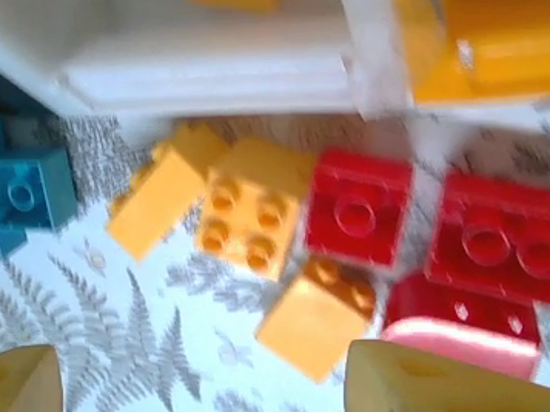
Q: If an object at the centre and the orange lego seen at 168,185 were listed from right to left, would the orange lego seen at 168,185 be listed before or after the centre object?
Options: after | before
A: after
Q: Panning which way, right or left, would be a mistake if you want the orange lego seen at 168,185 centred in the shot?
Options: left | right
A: right
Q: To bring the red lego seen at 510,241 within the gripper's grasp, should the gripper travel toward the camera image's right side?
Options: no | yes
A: yes
